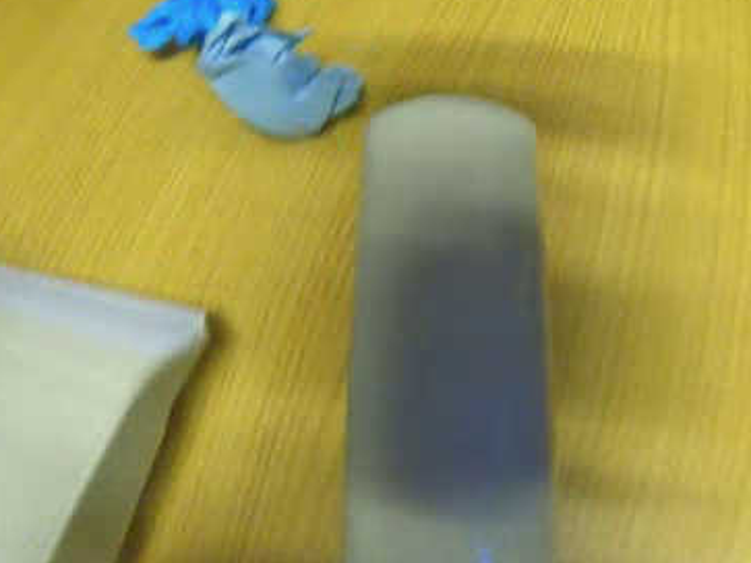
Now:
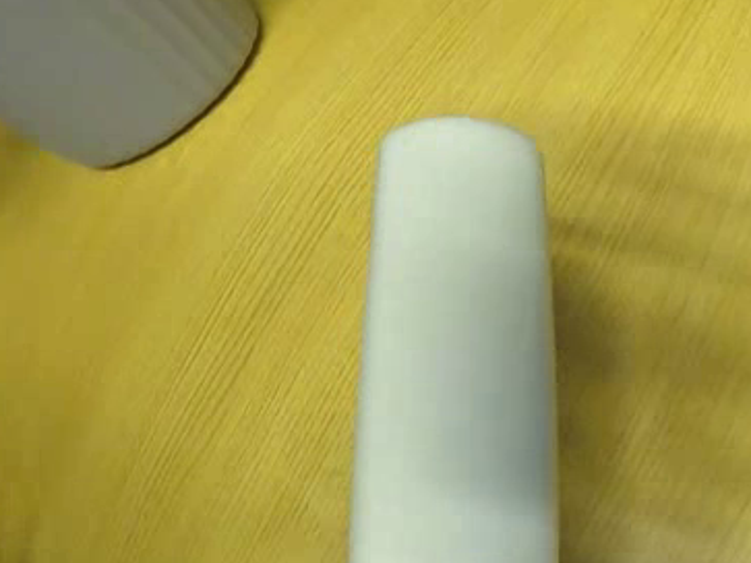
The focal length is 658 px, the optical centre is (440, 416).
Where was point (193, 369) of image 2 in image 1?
hidden
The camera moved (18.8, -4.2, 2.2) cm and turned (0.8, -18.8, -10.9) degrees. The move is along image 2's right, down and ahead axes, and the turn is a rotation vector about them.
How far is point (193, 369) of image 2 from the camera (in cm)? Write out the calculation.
Same point in image 1: hidden, so can't triangulate
Estimated depth: about 24.0 cm
